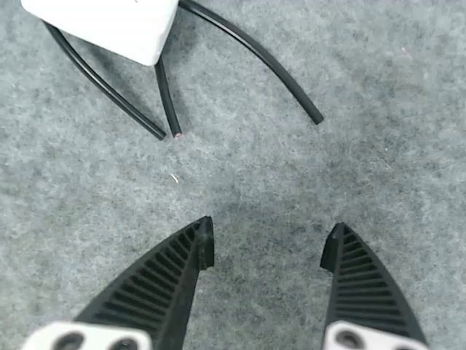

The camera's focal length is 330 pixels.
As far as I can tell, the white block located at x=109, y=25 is 11.1 centimeters from the camera.
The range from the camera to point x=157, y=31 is 11.5 centimeters.
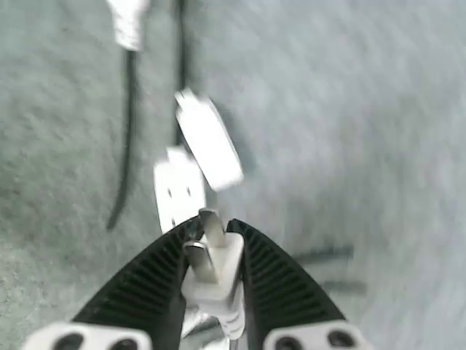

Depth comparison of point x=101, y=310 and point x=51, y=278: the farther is point x=51, y=278.
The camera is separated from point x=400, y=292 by 29.3 centimeters.
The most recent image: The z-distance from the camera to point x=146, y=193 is 22.6 centimeters.
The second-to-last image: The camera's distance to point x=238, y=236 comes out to 13.4 centimeters.
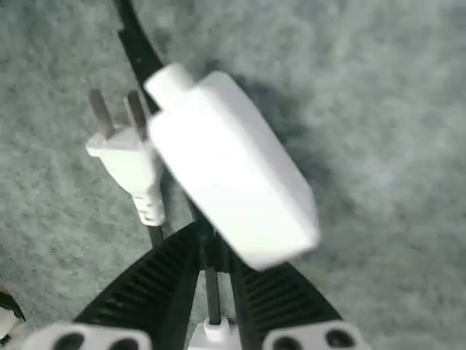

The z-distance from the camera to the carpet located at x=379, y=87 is 8.7 centimeters.
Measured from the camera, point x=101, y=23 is 9.7 centimeters away.
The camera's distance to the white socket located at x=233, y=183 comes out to 8.7 centimeters.
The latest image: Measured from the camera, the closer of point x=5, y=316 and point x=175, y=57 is point x=175, y=57.
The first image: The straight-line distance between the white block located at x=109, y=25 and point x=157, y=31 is 1.6 centimeters.
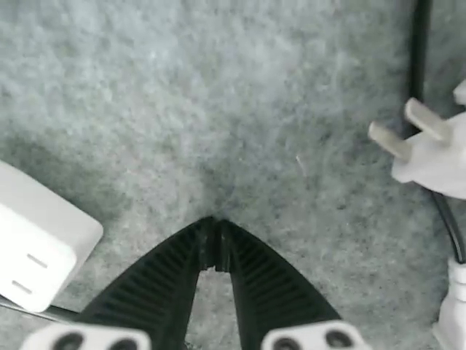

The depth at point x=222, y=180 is 11.0 centimeters.
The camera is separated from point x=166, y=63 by 9.6 centimeters.
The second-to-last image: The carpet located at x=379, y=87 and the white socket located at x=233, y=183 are 4.6 centimeters apart.
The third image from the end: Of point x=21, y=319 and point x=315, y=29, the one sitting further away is point x=21, y=319.
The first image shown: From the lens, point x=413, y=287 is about 13.8 centimeters away.
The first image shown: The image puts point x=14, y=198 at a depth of 12.8 centimeters.
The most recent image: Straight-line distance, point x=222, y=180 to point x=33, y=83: 6.4 centimeters.
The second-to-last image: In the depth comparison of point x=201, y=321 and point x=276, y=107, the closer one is point x=276, y=107.
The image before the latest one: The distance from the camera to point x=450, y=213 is 10.2 centimeters.
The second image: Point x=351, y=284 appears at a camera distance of 28.2 centimeters.
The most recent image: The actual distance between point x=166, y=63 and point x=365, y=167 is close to 7.0 centimeters.
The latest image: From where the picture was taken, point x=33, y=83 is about 9.9 centimeters away.
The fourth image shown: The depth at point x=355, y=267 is 12.2 centimeters.
